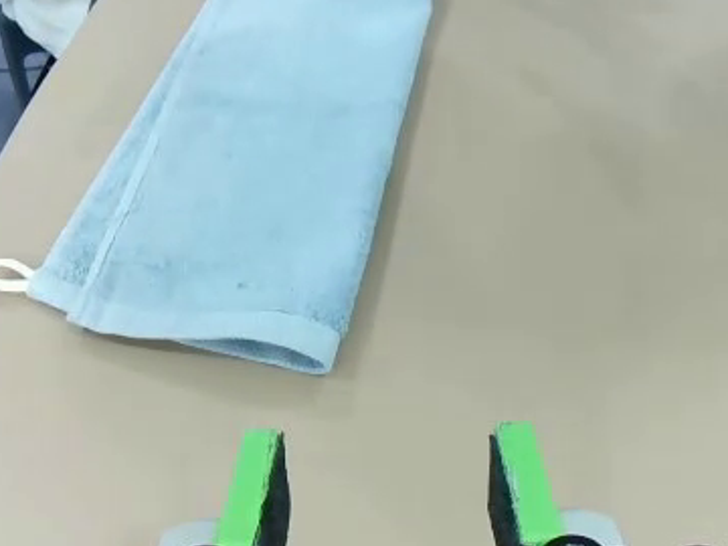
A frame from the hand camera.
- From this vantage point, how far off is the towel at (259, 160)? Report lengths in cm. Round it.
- Roughly 44 cm
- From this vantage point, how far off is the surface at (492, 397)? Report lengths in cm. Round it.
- Roughly 36 cm
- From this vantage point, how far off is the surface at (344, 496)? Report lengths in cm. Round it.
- Roughly 33 cm
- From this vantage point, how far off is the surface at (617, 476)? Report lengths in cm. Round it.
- Roughly 33 cm
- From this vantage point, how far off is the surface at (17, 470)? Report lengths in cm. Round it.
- Roughly 34 cm
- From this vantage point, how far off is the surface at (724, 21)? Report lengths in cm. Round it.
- Roughly 52 cm
